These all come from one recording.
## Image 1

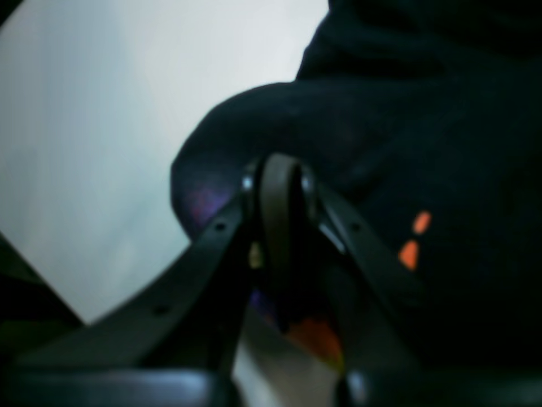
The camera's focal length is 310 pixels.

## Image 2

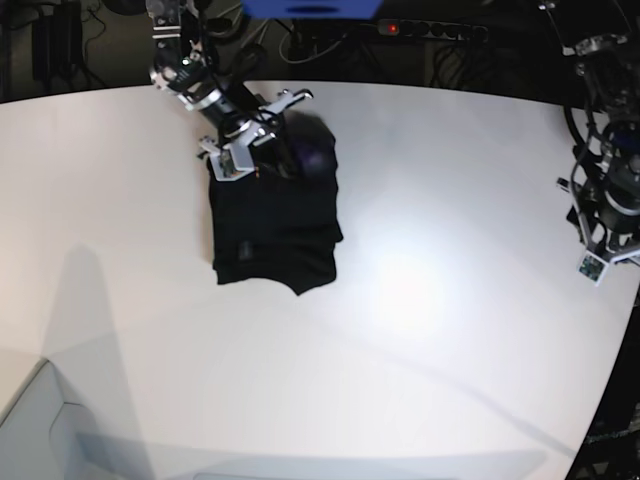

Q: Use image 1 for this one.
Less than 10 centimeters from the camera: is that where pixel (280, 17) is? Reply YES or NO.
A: NO
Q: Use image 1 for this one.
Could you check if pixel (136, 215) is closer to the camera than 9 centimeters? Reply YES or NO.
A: NO
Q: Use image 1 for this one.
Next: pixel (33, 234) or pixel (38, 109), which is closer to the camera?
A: pixel (33, 234)
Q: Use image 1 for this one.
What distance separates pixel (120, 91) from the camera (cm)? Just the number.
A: 27.3
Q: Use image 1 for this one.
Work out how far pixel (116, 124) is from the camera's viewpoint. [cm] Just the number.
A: 25.9
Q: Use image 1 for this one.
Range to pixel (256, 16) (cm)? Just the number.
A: 24.5
